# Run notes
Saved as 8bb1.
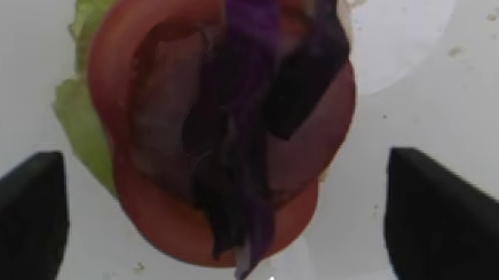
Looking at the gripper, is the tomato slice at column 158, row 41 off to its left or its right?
left
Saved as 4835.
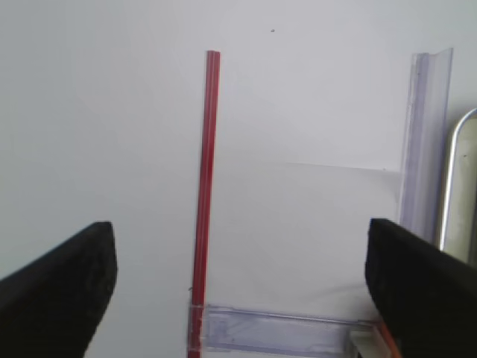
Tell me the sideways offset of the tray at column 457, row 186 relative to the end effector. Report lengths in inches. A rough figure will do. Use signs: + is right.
+7
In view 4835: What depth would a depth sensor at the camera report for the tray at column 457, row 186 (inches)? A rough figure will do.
12
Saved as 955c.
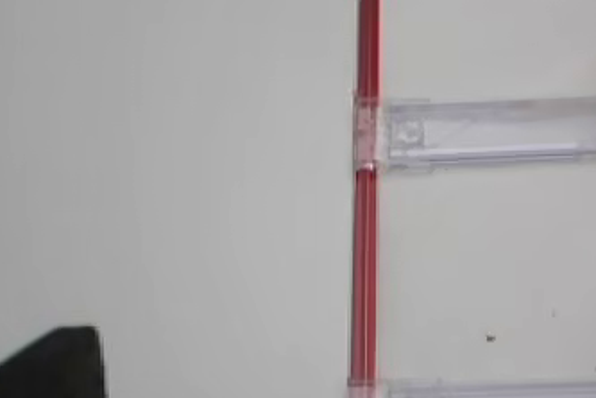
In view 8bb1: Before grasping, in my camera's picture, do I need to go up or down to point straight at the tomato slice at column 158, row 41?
up
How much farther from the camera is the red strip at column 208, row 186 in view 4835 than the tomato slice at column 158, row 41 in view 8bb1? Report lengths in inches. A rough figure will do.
6
